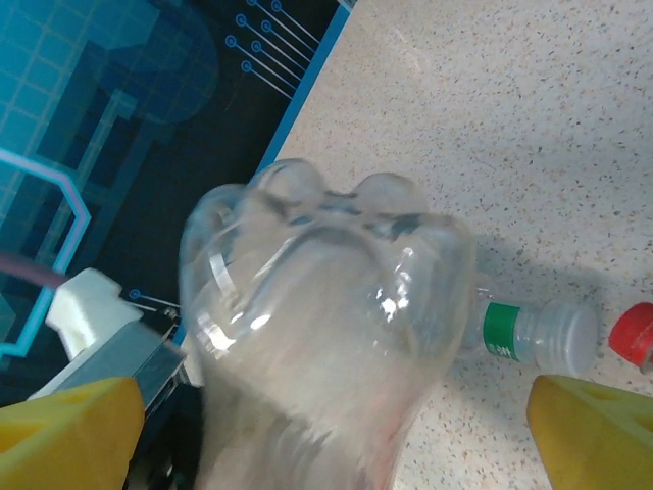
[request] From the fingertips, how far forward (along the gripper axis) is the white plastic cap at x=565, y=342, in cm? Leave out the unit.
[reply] 9.4
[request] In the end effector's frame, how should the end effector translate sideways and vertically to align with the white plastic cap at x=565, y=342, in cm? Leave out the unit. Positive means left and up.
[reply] [-12.0, -6.1]
